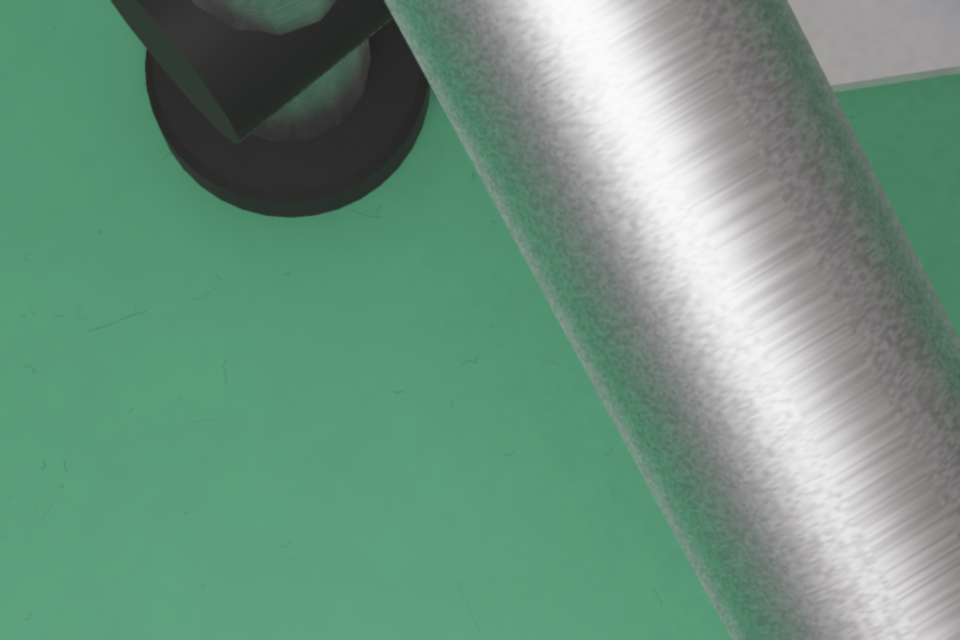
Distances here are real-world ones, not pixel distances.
What is the direct line distance between the spot at 842,2 and the spot at 266,216? 26.4 cm
What is the direct line distance between the spot at 765,323 and the spot at 926,182? 66.0 cm
What is the direct line distance between the spot at 903,499 and the spot at 257,145? 63.3 cm
which is deeper the spot at 266,216 or the spot at 814,84 the spot at 266,216
Need depth of the spot at 926,182 from the camera. 114.8 cm
